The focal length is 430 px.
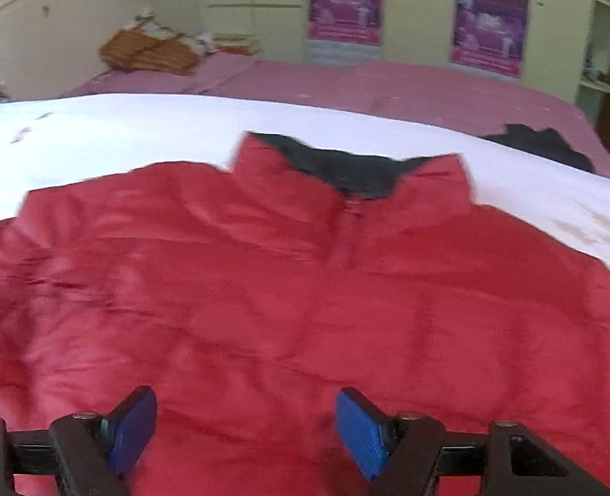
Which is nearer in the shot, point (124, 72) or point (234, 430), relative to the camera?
point (234, 430)

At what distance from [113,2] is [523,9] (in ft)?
6.18

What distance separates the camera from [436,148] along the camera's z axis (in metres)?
0.41

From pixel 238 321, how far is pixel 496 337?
0.436 feet

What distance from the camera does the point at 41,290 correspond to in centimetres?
21.4

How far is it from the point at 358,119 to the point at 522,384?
13.16 inches

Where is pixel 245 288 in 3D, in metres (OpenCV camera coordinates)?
(-0.031, 0.021, 0.228)

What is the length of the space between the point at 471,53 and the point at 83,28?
1789mm

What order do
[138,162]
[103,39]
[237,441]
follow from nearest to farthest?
[237,441] < [138,162] < [103,39]

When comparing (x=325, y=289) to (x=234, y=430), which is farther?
(x=325, y=289)

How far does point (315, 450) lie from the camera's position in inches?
6.23

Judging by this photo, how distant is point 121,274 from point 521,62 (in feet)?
7.63

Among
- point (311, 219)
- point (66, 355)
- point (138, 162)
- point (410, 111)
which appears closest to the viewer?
point (66, 355)

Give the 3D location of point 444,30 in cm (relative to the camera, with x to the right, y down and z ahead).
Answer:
(73.3, -111.0, 195.1)

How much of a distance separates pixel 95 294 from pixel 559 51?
95.16 inches

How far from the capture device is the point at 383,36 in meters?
2.05

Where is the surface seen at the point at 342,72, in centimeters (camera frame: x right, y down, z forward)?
(15.5, -67.3, 158.0)

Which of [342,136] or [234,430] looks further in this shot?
[342,136]

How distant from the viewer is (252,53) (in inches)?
88.32

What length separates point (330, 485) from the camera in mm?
145

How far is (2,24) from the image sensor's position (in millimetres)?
947

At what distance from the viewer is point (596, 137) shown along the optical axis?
1.26 m

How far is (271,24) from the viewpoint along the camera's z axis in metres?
2.15
